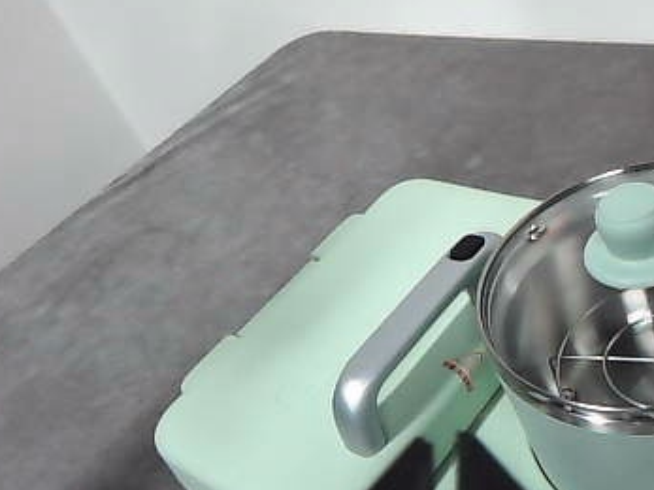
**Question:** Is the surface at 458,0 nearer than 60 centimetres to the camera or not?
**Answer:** no

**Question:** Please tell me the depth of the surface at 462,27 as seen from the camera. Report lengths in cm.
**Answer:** 95.2 centimetres

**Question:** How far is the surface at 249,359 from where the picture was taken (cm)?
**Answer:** 52.3 centimetres

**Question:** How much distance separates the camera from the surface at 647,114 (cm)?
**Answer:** 70.0 centimetres

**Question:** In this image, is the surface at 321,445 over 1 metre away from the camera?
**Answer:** no

